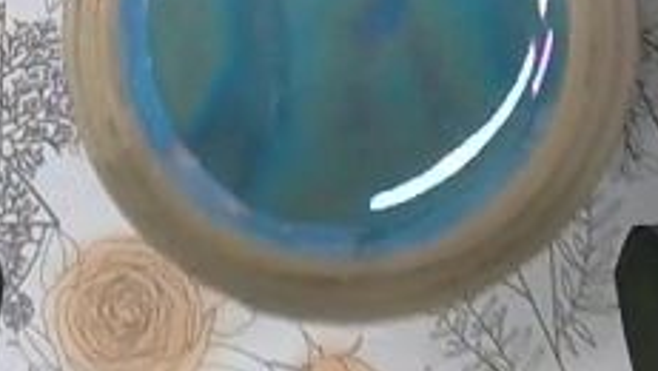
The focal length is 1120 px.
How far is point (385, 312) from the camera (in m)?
0.159
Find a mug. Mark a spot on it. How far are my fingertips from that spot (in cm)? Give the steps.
Where the fingertips would meet: at (299, 260), depth ~ 14.9 cm
Mug: at (348, 15), depth ~ 15.9 cm
Ahead = object depth - fingertip depth = 15.9 - 14.9 = 1.0 cm
Right of the fingertips ~ 0.7 cm
Down from the fingertips ~ -3.3 cm
Total distance = sqrt(ahead**2 + right**2 + down**2) = sqrt(1.0**2 + 0.7**2 + (-3.3)**2) = 3.5 cm
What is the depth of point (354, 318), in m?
0.160
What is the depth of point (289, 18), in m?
0.160
